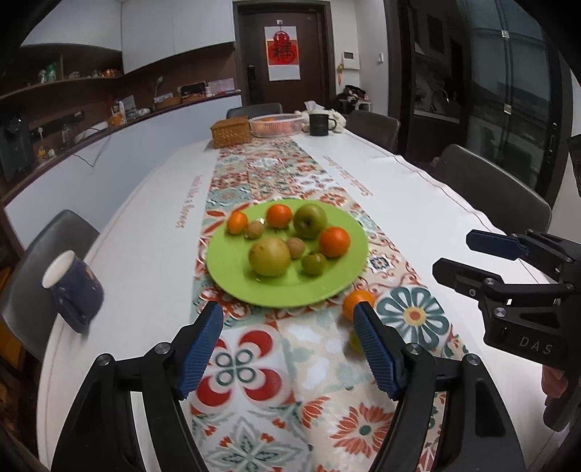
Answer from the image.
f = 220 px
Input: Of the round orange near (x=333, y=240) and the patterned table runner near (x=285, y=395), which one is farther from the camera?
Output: the round orange
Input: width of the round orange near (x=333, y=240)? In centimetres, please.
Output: 4 cm
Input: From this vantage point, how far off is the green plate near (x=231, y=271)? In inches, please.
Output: 11 in
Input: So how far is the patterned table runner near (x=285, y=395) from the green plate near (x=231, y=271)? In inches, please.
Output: 6 in
